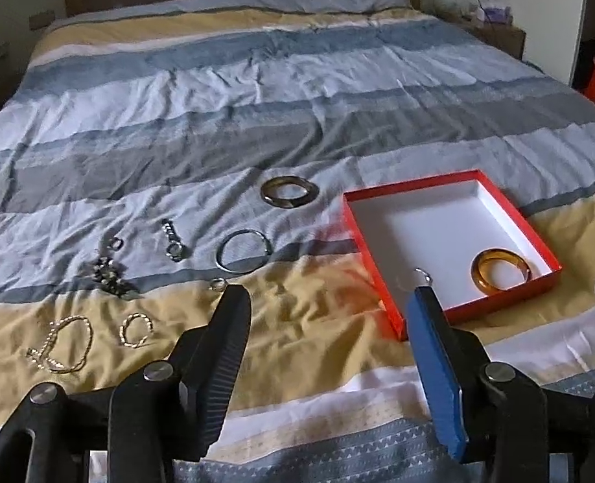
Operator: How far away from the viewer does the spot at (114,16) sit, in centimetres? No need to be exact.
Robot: 138 centimetres
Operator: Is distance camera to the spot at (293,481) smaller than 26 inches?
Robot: yep
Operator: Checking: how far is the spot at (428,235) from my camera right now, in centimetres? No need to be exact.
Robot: 49 centimetres
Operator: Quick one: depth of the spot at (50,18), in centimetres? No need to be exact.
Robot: 158 centimetres
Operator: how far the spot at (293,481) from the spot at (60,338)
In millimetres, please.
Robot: 301 millimetres
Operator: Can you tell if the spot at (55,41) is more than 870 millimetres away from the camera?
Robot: yep
